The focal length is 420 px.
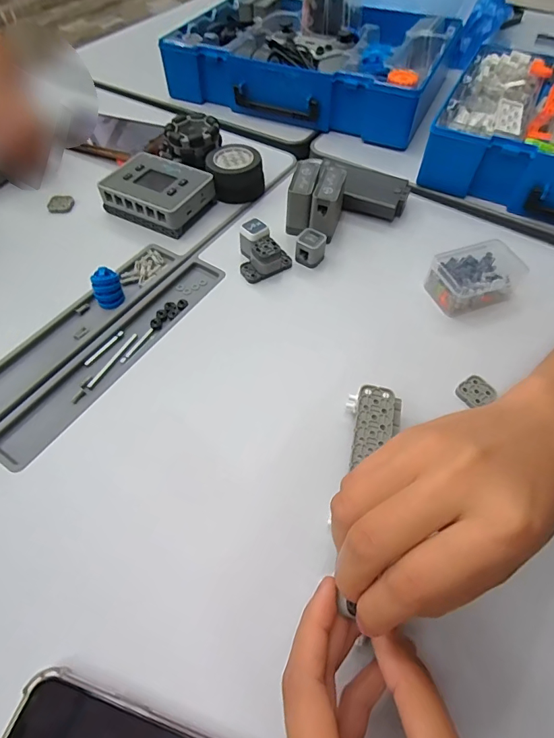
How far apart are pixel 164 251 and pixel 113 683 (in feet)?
1.156

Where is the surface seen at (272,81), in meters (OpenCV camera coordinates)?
(-0.006, -0.369, 0.536)

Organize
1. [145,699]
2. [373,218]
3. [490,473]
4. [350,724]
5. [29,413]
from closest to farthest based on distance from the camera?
1. [490,473]
2. [350,724]
3. [145,699]
4. [29,413]
5. [373,218]

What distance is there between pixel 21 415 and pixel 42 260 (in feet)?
0.602

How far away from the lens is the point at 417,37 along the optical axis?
22.81 inches

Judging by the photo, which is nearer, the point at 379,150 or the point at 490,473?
the point at 490,473

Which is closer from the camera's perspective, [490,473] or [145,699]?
[490,473]

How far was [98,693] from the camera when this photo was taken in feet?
0.722

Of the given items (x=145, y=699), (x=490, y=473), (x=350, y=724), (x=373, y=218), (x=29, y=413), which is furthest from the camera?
(x=373, y=218)

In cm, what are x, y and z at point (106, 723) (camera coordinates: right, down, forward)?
(-8.6, 18.0, 21.1)

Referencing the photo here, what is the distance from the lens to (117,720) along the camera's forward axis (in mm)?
212

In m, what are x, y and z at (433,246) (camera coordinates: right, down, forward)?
(0.161, -0.126, 0.431)

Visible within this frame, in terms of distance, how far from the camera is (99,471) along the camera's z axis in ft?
1.006

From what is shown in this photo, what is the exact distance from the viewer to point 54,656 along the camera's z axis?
0.229m

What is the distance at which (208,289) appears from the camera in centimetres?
40.0

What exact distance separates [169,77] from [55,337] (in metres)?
0.451

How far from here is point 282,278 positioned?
40.5 cm

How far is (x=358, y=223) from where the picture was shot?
44.9 centimetres

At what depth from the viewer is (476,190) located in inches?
18.65

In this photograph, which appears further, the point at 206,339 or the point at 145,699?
the point at 206,339

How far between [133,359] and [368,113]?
0.422m

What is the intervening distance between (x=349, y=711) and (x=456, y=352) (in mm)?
275

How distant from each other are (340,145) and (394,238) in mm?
197
